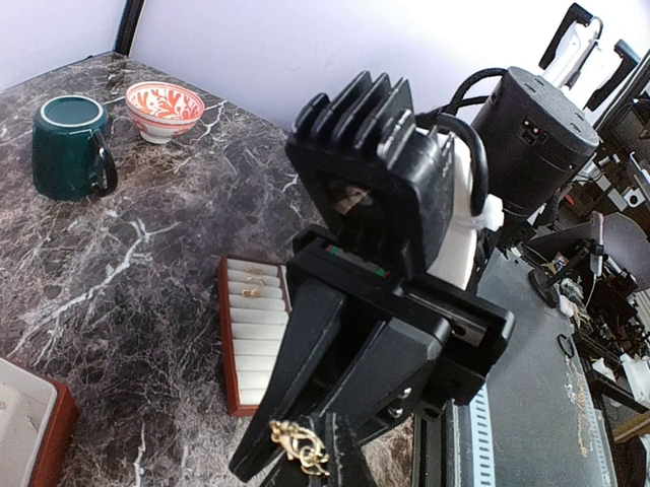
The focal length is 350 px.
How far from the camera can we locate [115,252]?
29.9 cm

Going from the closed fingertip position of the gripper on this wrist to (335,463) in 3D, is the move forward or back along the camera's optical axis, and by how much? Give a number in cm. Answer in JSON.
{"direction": "back", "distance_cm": 2.7}

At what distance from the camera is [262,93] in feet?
2.24

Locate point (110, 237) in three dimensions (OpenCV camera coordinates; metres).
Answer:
(-0.205, -0.007, 0.306)

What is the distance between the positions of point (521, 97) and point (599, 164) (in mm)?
754

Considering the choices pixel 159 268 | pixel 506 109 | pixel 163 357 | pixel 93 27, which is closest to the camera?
pixel 506 109

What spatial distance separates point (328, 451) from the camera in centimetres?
7.1

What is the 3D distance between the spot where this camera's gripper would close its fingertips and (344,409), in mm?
16

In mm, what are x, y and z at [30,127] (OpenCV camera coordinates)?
(-382, -158, 339)

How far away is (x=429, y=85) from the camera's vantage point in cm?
61.0

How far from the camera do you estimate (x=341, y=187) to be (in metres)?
0.09

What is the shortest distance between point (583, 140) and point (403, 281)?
10.3 centimetres

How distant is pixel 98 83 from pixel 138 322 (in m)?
0.46

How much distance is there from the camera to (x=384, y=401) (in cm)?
10.9

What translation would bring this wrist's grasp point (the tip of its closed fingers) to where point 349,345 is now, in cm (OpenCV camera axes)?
(1.0, -1.6, 3.7)

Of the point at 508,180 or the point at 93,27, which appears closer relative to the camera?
the point at 508,180

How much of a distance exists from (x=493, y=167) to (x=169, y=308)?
27.5cm

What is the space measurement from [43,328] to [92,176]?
0.17m

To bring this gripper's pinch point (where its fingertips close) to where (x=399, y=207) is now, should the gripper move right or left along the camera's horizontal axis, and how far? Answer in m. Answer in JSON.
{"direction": "right", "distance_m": 0.019}

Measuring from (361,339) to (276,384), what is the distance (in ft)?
0.12

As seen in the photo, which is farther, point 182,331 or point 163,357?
point 182,331

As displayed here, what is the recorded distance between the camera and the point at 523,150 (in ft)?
0.43

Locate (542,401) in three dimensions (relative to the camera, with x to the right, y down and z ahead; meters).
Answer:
(0.363, 0.250, 0.438)

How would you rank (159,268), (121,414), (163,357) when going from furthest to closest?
(159,268), (163,357), (121,414)

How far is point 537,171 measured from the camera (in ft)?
0.43

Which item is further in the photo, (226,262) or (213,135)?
(213,135)

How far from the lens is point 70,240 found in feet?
0.92
